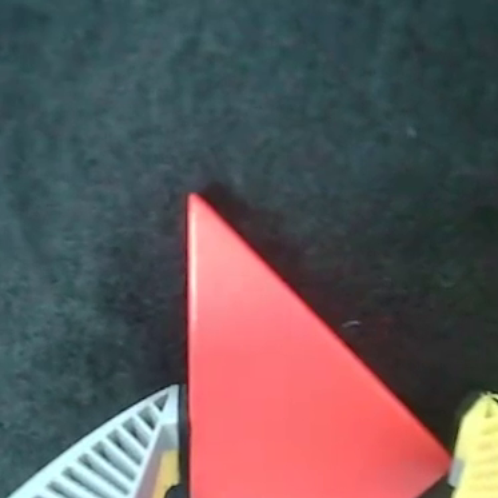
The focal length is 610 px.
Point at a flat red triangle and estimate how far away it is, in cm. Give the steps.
Position in the image: (257, 401)
Edge pixels: (187, 417), (411, 414)
Size in pixels = sqrt((411 - 187)^2 + (417 - 414)^2) = 224 px
Physical size ≈ 4.0 cm
Depth = focal length * physical size / size in pixels = 610 * 4.0 / 224 = 10.9 cm
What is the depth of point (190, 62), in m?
0.09
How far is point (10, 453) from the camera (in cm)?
11.8
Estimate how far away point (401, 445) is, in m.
0.11
